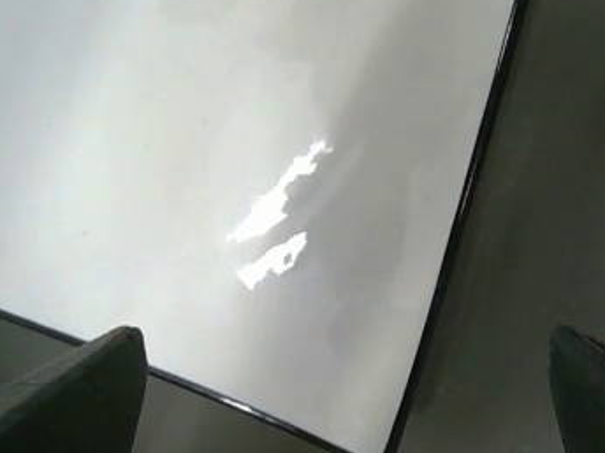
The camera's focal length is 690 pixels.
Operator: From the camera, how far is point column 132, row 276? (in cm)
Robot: The distance between the lens and point column 132, row 276 is 21.5 cm.
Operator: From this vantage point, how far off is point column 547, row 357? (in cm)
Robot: The distance from the camera to point column 547, row 357 is 18.5 cm.
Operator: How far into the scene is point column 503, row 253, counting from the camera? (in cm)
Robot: Point column 503, row 253 is at a depth of 18.6 cm.
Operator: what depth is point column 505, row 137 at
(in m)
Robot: From the viewpoint of this photo, point column 505, row 137 is 0.183 m away.
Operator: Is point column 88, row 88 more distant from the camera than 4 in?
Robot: yes
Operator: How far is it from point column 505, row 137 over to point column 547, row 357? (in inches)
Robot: Straight-line distance, point column 505, row 137 to point column 547, row 357: 2.4 in.
